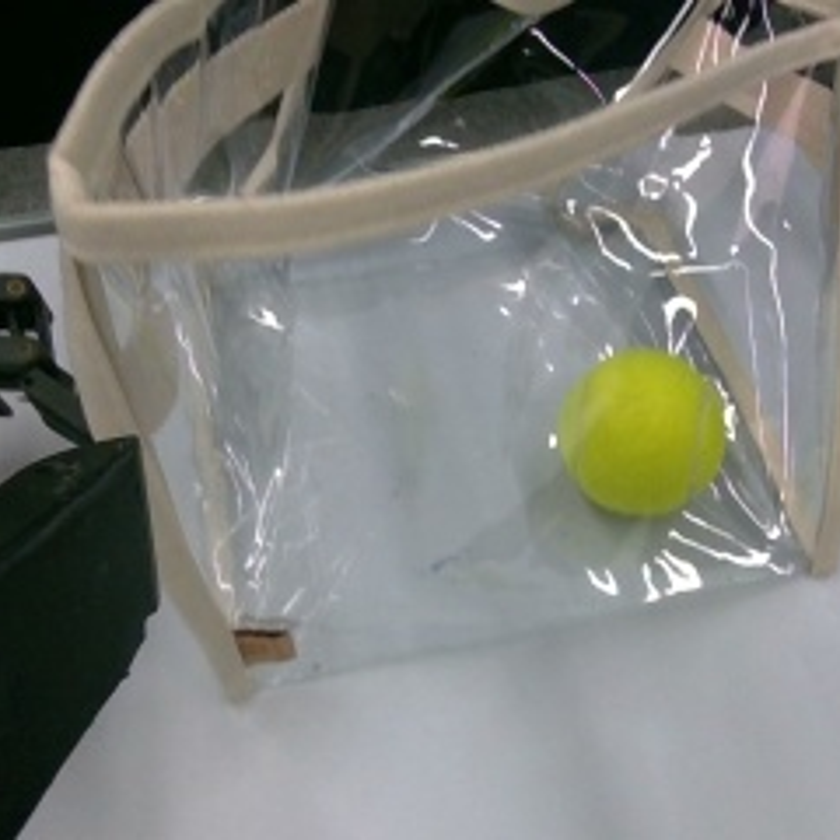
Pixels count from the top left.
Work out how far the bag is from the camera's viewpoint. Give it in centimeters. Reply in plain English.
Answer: The bag has a depth from the camera of 39 centimeters.
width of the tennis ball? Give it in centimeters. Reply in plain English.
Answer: A grasp on the tennis ball requires a jaw opening of about 7 centimeters.
